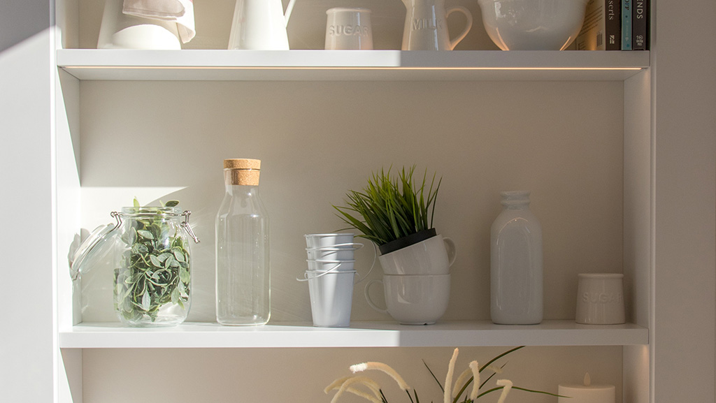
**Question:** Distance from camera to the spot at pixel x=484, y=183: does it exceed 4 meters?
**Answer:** No

